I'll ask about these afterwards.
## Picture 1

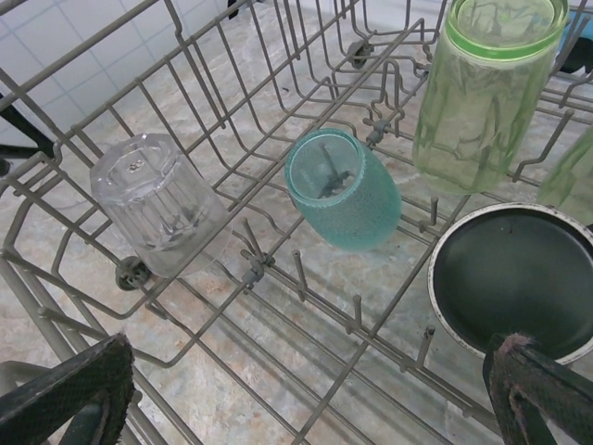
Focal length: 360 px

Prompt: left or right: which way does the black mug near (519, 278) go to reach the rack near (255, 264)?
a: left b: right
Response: a

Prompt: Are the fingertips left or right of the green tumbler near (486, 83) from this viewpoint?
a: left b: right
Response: a

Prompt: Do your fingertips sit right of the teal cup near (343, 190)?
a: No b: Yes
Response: a

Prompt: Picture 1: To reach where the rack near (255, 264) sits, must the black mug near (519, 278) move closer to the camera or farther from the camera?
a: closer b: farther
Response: b

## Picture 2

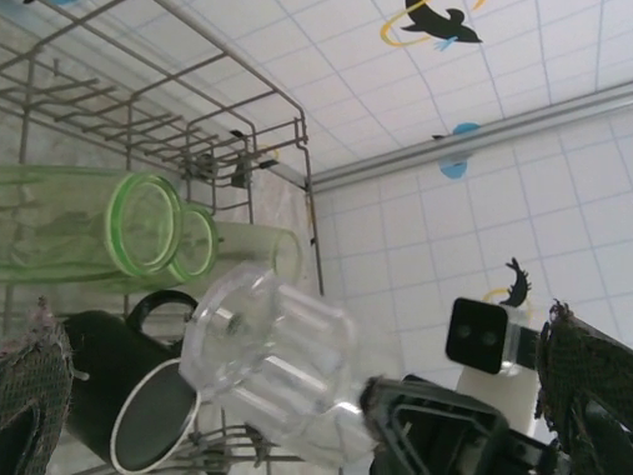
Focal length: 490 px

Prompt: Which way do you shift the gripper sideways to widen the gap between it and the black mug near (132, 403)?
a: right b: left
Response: a

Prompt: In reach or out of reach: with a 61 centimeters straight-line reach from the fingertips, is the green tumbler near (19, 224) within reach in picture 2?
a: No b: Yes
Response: b

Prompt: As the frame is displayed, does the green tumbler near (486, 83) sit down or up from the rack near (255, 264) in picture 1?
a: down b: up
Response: b

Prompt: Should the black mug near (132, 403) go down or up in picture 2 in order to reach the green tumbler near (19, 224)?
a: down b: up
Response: b

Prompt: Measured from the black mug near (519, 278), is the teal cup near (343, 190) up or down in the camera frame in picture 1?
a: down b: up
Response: b

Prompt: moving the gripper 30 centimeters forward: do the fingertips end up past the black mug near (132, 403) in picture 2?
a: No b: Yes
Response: b

